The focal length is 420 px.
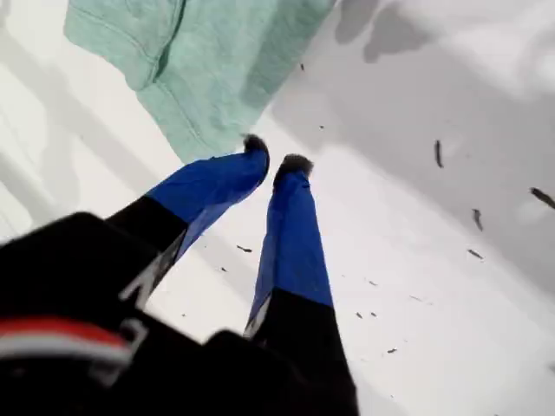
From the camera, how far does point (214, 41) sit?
0.735 feet

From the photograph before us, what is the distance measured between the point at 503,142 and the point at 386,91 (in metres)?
0.051

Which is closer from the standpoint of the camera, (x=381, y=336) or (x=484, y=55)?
(x=484, y=55)

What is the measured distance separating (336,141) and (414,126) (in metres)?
0.039

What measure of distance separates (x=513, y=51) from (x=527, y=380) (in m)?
0.159

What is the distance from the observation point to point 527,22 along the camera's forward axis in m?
0.146

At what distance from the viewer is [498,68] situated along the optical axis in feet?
0.515

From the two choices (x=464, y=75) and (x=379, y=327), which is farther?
(x=379, y=327)

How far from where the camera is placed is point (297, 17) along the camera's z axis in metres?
0.191

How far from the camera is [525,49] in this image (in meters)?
0.150

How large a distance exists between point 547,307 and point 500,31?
0.394ft

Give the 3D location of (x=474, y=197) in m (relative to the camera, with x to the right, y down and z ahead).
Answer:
(0.086, -0.005, 0.184)

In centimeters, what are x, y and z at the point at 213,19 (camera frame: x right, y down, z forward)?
(-3.1, -9.6, 21.8)

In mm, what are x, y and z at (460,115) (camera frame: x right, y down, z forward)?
(74, -37, 172)

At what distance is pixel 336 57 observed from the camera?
190 millimetres

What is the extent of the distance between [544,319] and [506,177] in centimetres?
7.2

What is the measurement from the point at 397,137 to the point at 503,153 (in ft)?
0.140

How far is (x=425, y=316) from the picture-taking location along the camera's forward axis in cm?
23.1

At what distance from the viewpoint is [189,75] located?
9.67 inches

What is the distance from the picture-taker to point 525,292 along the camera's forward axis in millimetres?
192

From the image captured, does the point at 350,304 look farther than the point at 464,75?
Yes
